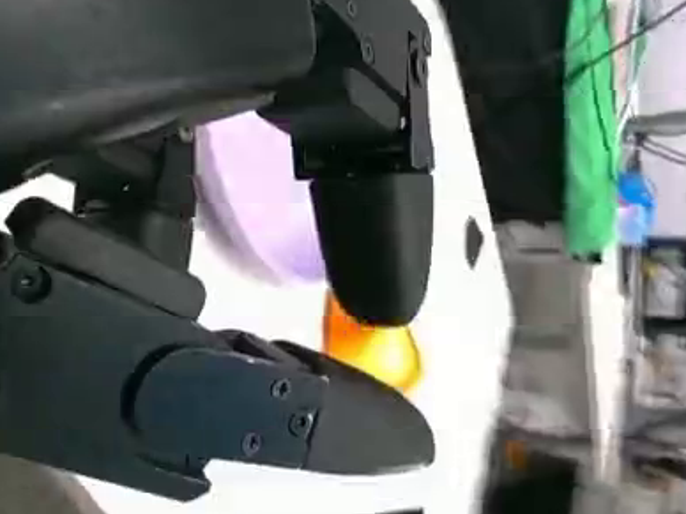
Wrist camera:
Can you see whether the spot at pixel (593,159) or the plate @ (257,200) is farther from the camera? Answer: spot at pixel (593,159)
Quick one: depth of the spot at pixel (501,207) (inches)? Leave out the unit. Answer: 42.9
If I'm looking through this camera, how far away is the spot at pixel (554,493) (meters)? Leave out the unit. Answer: 2.540
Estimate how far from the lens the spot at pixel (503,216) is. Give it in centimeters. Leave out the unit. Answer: 109.9
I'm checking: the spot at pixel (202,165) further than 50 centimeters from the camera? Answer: no
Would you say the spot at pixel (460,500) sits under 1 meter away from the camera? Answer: yes
